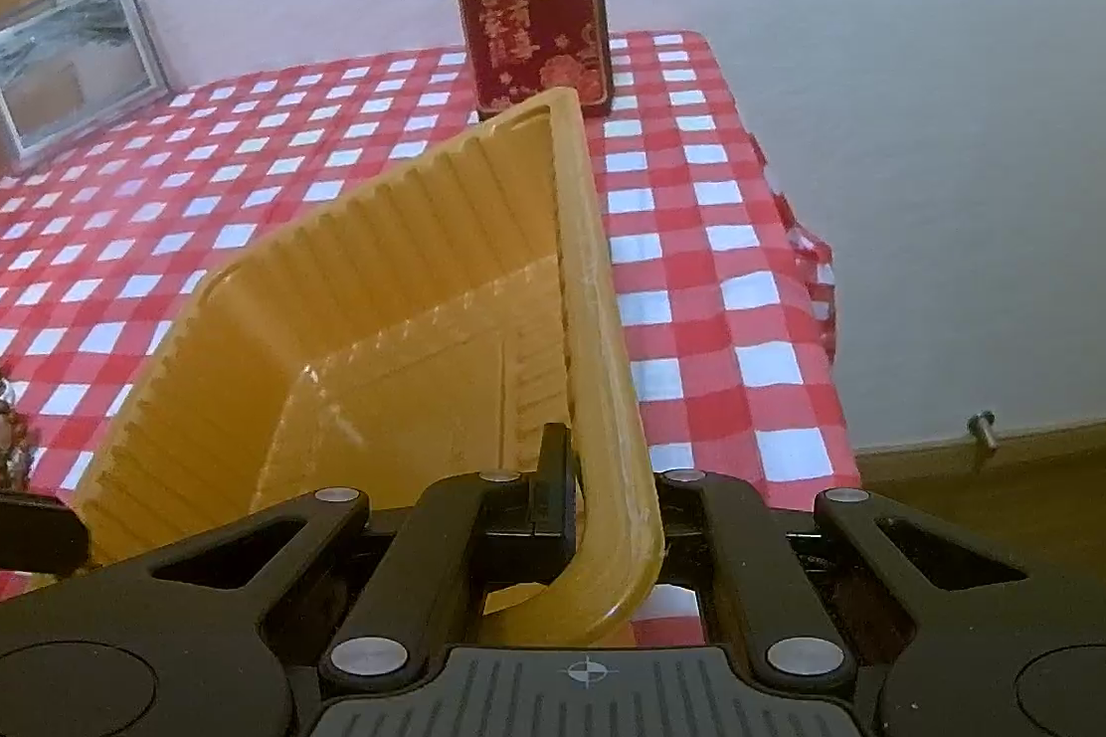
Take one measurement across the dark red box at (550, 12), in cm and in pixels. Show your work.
Real size ~ 10.7 cm
Endpoints: (462, 22), (604, 6)
Size in pixels = sqrt((604 - 462)**2 + (22 - 6)**2) = 143 px
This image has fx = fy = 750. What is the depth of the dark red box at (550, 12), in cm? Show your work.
Depth = focal length * real size / size in pixels = 750 * 10.7 / 143 = 56.1 cm
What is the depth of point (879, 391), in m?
1.031
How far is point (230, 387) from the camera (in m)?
0.280
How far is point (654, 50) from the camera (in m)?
0.701
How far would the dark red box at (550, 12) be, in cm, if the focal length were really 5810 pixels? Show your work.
Depth = focal length * real size / size in pixels = 5810 * 10.7 / 143 = 434.7 cm
